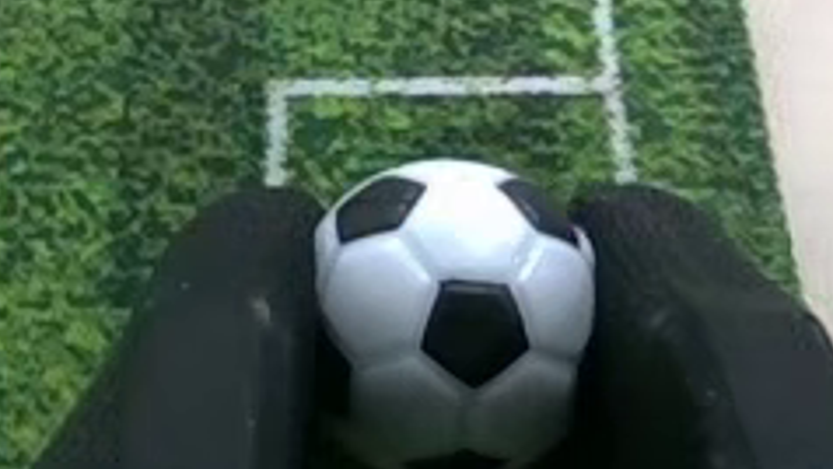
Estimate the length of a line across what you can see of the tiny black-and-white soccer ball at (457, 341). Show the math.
Physical size ≈ 1.9 cm
Edge pixels: (450, 161), (462, 455)
Apparent size = √((462 − 450)² + (455 − 161)²) = 294 px
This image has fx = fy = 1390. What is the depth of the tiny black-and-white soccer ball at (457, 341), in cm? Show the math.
Depth = focal length × physical size / apparent size = 1390 × 1.9 / 294 = 9.0 cm
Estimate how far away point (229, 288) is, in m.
0.08
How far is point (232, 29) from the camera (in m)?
0.13
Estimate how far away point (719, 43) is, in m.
0.13
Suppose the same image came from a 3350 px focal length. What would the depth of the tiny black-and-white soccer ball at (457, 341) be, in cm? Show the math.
Depth = focal length × physical size / apparent size = 3350 × 1.9 / 294 = 21.6 cm
